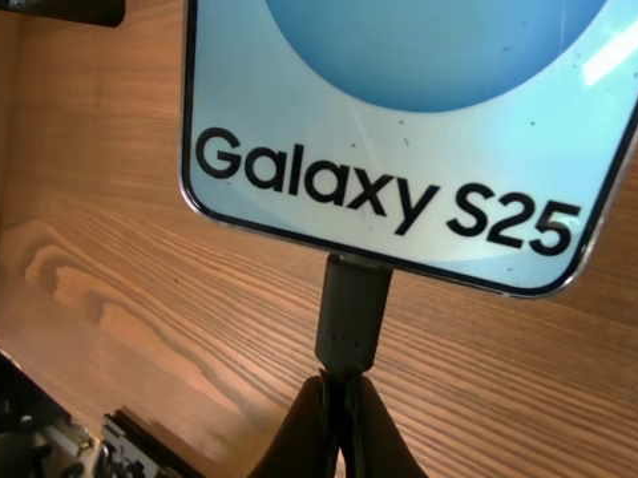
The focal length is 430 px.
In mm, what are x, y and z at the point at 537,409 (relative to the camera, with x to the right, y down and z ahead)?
(138, 108, 264)

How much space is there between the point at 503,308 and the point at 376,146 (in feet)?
0.800

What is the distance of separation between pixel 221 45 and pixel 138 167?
19.12 inches

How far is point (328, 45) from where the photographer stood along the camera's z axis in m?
0.066

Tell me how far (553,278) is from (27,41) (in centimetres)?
86.1

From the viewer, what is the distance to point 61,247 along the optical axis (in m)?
0.618

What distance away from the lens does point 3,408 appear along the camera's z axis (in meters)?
2.185

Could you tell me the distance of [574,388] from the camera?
0.252 m

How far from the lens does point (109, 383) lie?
1.794 ft

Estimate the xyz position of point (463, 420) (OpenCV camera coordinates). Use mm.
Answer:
(99, 125, 291)

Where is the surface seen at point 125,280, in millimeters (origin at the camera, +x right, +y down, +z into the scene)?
(-230, 50, 526)

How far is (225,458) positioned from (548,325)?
0.329 metres

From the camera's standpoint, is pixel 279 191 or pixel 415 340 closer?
pixel 279 191

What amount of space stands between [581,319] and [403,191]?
0.238 m

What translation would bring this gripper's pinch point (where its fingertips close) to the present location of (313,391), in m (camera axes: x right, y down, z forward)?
(-0.006, -0.006, -0.013)

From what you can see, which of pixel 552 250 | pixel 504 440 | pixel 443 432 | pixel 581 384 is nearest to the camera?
pixel 552 250

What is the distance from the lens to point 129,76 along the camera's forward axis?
52.8 cm

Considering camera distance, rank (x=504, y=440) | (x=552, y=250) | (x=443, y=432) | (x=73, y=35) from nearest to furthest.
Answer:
1. (x=552, y=250)
2. (x=504, y=440)
3. (x=443, y=432)
4. (x=73, y=35)

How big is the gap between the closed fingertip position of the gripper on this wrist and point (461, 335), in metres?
0.221

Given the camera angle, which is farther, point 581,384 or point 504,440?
point 504,440

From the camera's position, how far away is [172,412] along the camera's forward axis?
474 millimetres

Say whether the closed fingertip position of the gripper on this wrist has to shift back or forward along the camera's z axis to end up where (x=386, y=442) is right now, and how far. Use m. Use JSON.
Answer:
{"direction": "back", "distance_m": 0.031}

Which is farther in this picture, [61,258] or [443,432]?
[61,258]

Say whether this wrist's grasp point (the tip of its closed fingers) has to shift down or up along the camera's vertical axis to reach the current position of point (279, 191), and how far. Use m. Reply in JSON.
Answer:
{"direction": "up", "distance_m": 0.043}

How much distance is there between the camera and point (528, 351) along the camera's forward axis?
26.7 cm

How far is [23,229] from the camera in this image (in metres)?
0.692

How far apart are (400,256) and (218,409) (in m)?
0.416
